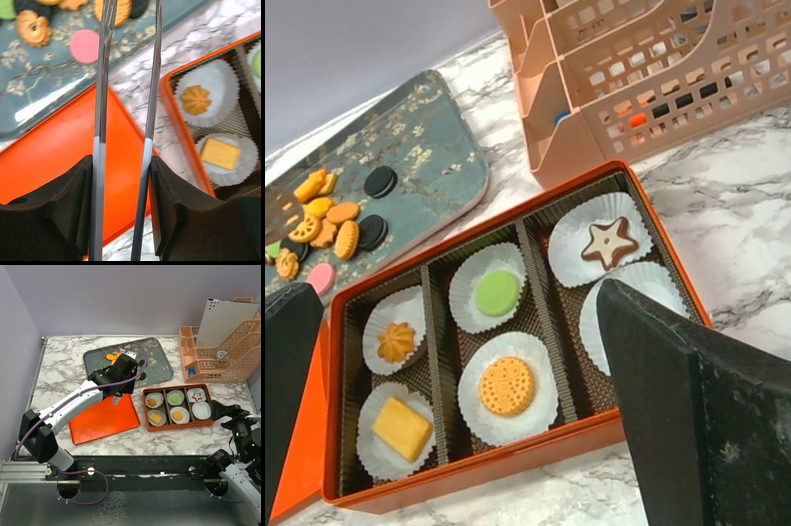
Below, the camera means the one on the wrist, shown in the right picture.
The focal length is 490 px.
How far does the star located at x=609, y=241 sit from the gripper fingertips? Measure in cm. 30.3 cm.
